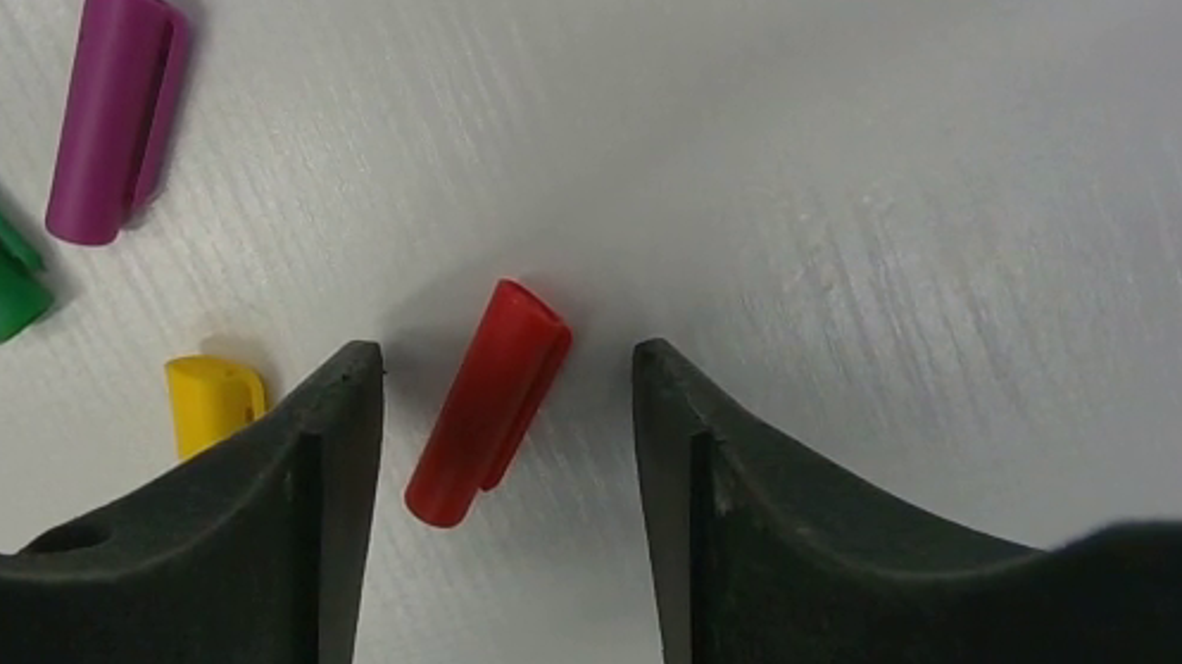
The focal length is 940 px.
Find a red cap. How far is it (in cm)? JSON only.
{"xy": [488, 403], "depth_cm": 14.5}
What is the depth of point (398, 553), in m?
0.161
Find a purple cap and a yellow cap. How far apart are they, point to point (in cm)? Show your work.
Purple cap: at (115, 134), depth ≈ 14.0 cm
Yellow cap: at (212, 393), depth ≈ 14.8 cm
Difference in the image plane ≈ 4.2 cm
Depth difference = 14.8 − 14.0 = 0.8 cm
Total distance = √(difference in the image plane² + depth difference²) = √(4.2² + 0.8²) = 4.3 cm
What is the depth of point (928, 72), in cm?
13.6
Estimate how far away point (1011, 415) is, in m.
0.147
